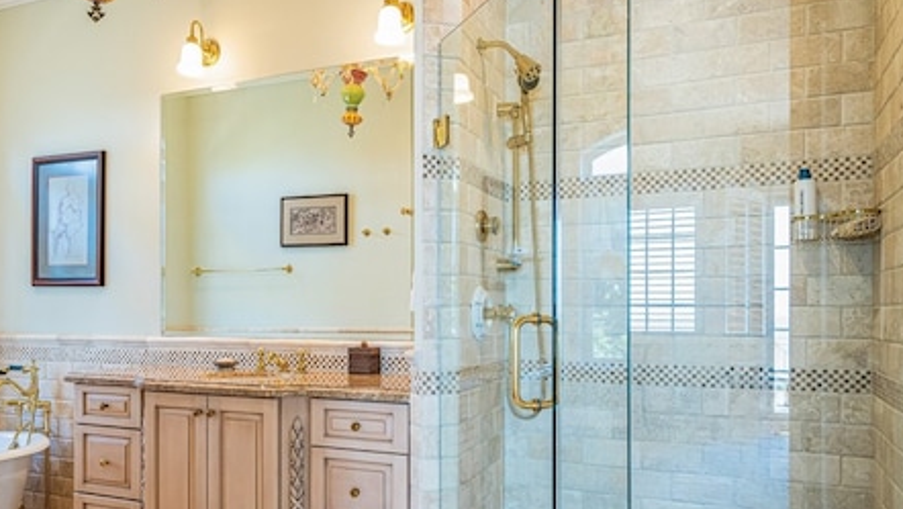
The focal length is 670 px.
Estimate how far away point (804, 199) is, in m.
2.31
